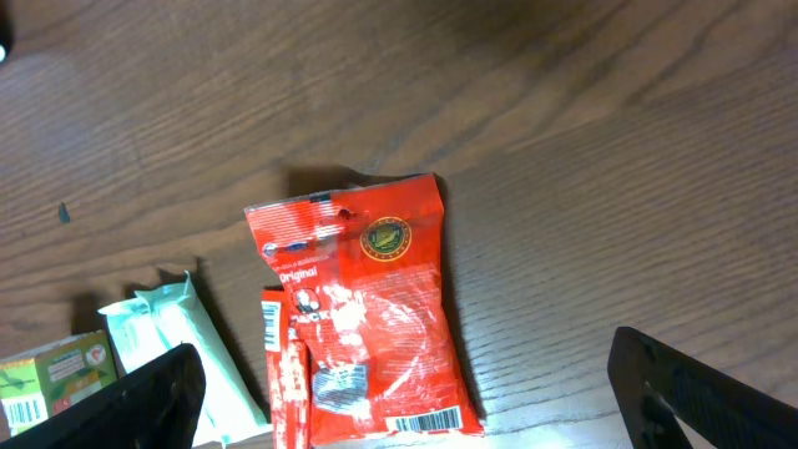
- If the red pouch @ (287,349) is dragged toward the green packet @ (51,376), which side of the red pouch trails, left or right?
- Right.
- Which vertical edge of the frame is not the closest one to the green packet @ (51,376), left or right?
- Right.
